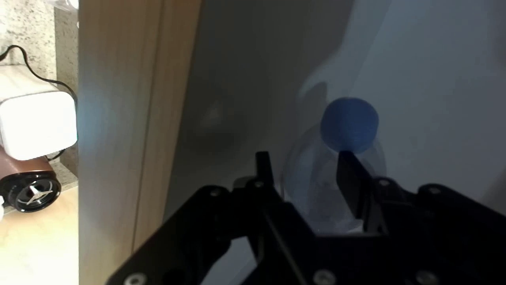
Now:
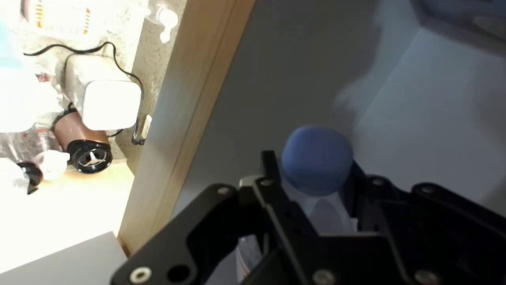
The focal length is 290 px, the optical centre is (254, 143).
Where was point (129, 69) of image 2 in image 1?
[53, 75]
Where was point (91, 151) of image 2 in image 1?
[31, 184]
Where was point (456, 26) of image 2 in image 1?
out of view
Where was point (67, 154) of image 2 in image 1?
[1, 197]
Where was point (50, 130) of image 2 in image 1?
out of view
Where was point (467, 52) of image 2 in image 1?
out of view
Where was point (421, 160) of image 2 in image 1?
[439, 121]
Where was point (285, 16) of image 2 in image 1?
out of view
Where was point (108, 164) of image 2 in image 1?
[57, 193]
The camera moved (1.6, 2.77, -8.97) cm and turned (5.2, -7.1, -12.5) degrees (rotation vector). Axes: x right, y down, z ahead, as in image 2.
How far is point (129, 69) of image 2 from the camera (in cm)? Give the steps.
Match in image 1: (53, 75)
Lens distortion: small
Without the rotation = (53, 75) rotated by (-5.2, 7.1, 12.5) degrees = (120, 72)
Disparity in x = 120 - 129 = -9 px, too small to triangulate
Estimated depth ≈ 84.6 cm
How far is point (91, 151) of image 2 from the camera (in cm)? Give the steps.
Match in image 1: (31, 184)
Lens distortion: small
Without the rotation = (31, 184) rotated by (-5.2, 7.1, 12.5) degrees = (76, 164)
Disparity in x = 76 - 91 = -15 px
Pixels from centre = 76 - 254 = -178 px
Depth = (focal length · move right - pixels from centre · move ahead) / disparity = (290 · 1.6 - (-178) · (-8.97)) / (-15) = (464 - 1596.66) / (-15) = -1132.66 / (-15) = 75.5 cm
